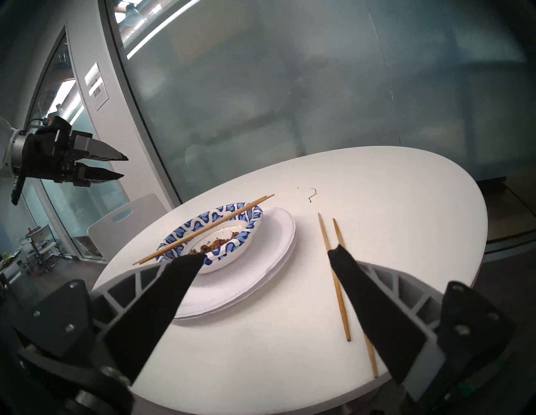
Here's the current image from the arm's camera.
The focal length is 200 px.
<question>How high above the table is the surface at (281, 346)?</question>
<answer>It's 0.000 m up.</answer>
